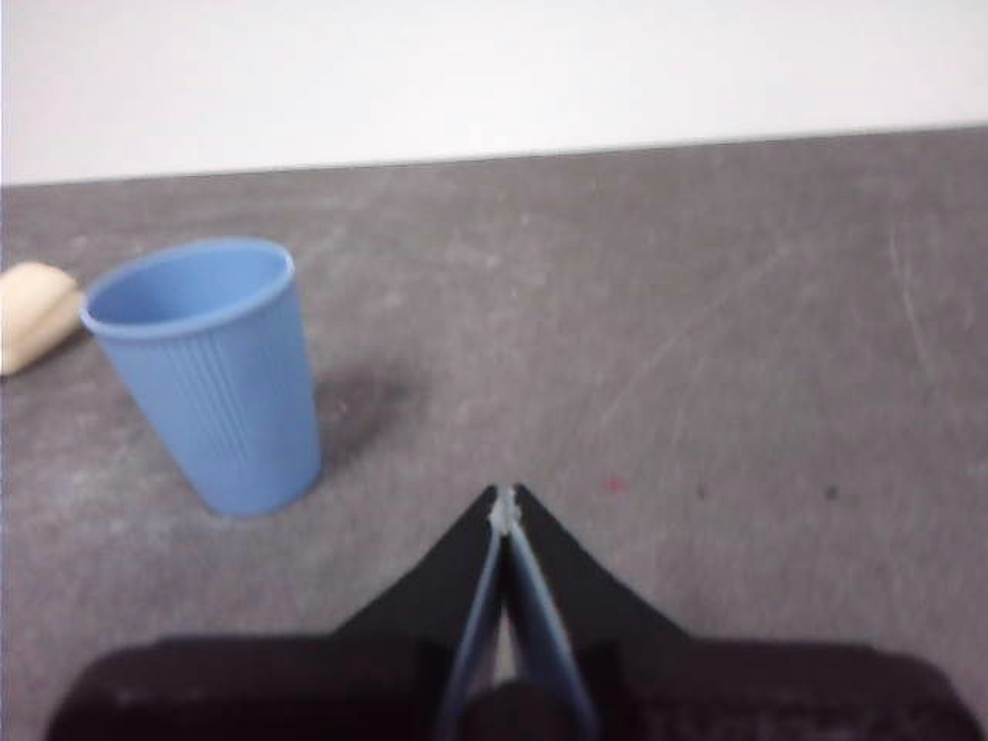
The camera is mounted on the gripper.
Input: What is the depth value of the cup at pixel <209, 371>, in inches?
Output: Approx. 10.0 in
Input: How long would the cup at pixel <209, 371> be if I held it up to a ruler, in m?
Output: Approx. 0.122 m
